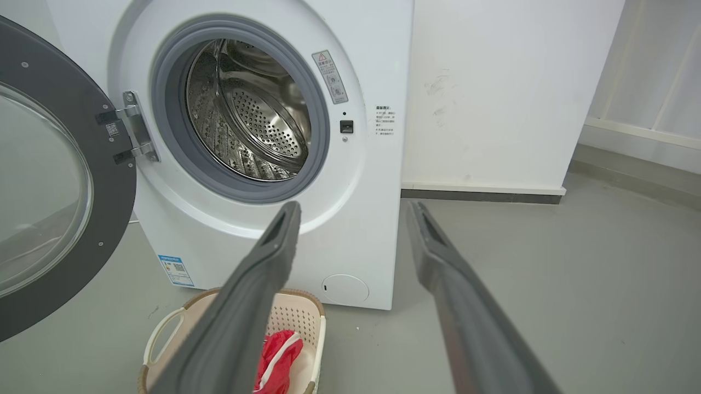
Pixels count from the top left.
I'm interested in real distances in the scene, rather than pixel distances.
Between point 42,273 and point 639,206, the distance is 176.1 cm.
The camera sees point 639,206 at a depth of 102.6 cm.
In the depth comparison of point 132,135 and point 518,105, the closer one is point 132,135.
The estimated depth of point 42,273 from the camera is 40.0 cm.
